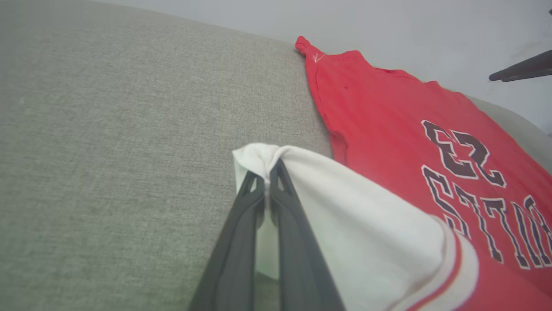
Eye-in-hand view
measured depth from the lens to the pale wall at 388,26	49.6cm
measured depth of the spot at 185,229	11.5cm
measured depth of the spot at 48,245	9.6cm
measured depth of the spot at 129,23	25.2cm
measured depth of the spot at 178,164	13.8cm
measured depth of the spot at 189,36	26.1cm
